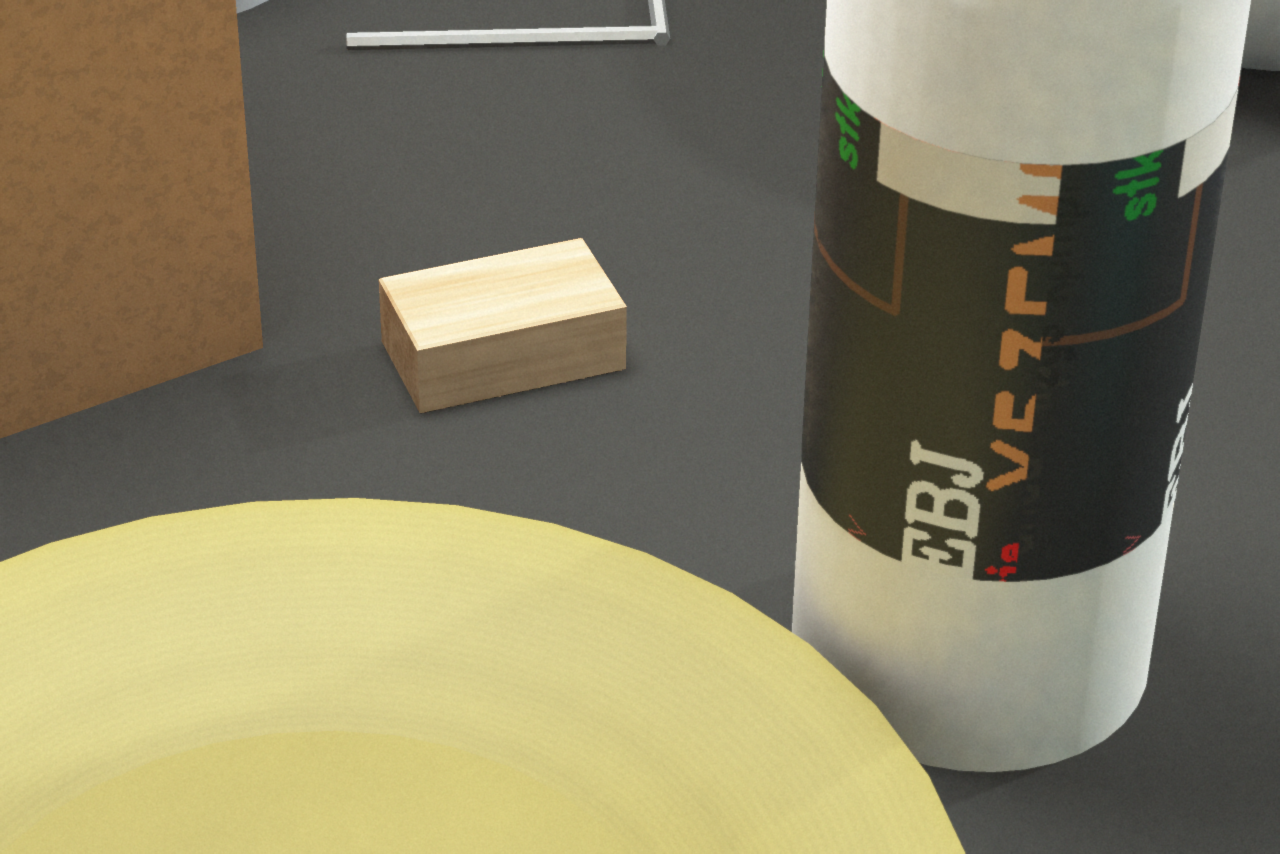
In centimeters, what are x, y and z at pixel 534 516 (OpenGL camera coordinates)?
(-1.9, -1.6, -53.4)

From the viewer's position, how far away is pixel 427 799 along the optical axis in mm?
472

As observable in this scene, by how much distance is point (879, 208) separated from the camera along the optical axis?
0.43 m

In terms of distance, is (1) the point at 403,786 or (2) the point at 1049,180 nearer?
(2) the point at 1049,180

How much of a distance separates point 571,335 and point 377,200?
0.245 feet

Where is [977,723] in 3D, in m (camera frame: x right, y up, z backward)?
(0.053, -0.047, -0.478)

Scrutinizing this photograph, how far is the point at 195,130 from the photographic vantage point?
1.766 ft

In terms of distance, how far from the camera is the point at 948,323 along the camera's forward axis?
1.423ft

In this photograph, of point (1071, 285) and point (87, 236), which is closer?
point (1071, 285)

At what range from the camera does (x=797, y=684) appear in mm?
475

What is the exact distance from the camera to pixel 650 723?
0.48 meters

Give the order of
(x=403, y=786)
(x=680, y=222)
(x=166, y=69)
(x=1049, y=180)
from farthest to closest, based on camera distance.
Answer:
(x=680, y=222)
(x=166, y=69)
(x=403, y=786)
(x=1049, y=180)

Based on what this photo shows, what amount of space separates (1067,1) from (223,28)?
184 mm

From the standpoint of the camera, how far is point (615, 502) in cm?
53.8

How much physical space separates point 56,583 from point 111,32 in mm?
96

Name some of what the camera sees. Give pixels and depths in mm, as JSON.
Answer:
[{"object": "block", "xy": [502, 324], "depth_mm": 554}]

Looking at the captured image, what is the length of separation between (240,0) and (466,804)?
0.26m

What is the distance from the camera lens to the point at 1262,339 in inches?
22.83
